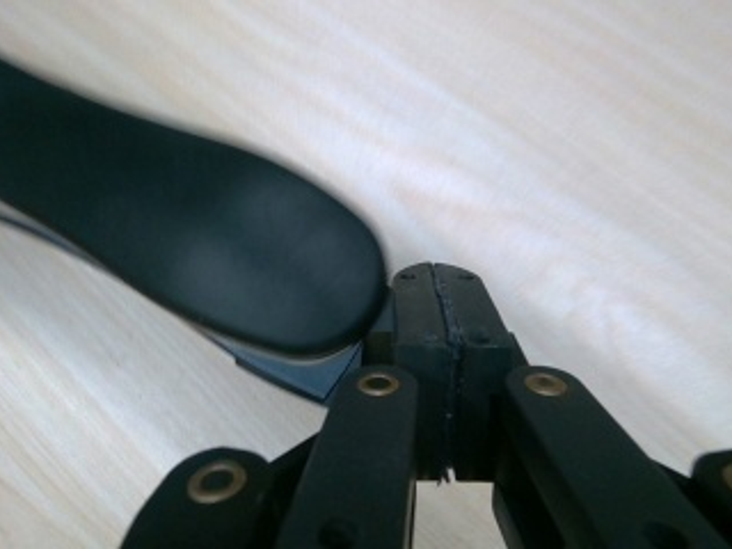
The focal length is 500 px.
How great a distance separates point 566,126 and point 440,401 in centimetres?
15.8

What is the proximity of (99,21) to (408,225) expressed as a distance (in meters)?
0.176

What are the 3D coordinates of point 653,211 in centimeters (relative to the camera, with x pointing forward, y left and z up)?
(18.5, -11.0, 2.4)

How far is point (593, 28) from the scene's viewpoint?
0.685ft

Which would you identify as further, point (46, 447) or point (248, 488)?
point (46, 447)

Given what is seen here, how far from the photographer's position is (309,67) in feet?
0.710

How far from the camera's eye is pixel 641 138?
193 millimetres

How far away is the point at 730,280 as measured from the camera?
0.175 m

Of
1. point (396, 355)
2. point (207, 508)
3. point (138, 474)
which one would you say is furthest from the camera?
point (138, 474)

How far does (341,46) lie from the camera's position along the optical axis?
21.8 centimetres

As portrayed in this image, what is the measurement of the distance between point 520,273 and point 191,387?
0.128 m

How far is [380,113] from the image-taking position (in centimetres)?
20.7

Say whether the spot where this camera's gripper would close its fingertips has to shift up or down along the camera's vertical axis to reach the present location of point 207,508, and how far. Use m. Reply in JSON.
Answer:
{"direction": "down", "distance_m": 0.017}

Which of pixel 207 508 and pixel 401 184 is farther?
pixel 401 184

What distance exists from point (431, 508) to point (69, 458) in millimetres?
128

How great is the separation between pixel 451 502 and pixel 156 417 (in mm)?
108

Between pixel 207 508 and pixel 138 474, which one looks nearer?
pixel 207 508

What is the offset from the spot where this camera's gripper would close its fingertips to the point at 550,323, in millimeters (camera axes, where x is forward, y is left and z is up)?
(65, -53, -9)

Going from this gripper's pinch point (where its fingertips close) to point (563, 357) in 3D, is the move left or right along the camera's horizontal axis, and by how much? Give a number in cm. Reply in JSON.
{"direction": "right", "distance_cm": 5.6}

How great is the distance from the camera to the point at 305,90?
21.3 cm

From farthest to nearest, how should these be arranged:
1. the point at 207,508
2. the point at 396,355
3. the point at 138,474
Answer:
the point at 138,474 → the point at 396,355 → the point at 207,508

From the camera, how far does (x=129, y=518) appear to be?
172 millimetres

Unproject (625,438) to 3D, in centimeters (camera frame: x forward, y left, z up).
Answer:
(5.9, -3.2, -2.0)

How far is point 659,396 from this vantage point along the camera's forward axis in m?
0.166

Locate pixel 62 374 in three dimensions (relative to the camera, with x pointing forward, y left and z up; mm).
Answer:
(188, 112, -37)

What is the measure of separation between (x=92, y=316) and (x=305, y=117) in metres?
0.115

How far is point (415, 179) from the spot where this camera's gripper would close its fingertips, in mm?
97
